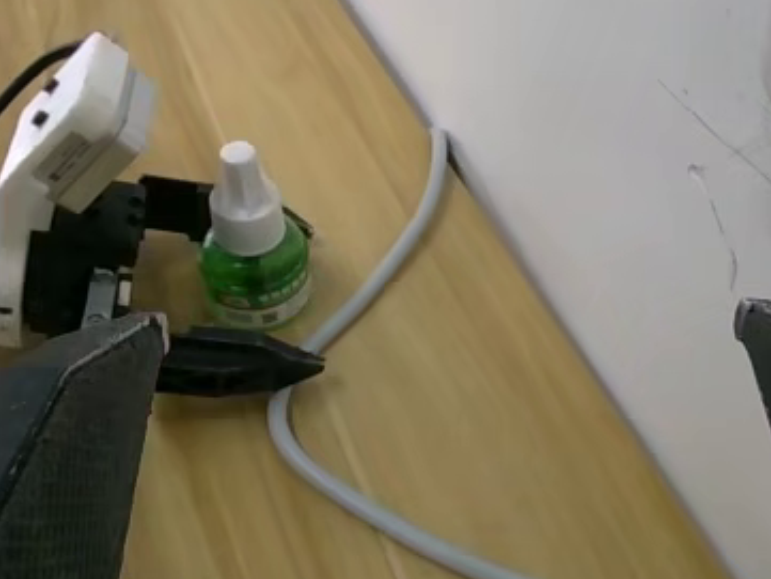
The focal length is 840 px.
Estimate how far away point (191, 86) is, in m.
0.465
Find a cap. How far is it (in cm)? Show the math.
Location: (244, 204)
Edges: (247, 144), (247, 255)
Apparent span = 255 - 144 = 111 px
Physical span ≈ 4.4 cm
Distance from the camera = focal length * physical span / apparent span = 840 * 4.4 / 111 = 33.3 cm
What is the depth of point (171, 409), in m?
0.313
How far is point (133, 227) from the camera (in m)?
0.308
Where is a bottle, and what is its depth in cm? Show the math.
Location: (253, 259)
Edges: (208, 235), (304, 235)
Apparent span = 304 - 208 = 96 px
Physical span ≈ 3.9 cm
Distance from the camera = focal length * physical span / apparent span = 840 * 3.9 / 96 = 34.1 cm
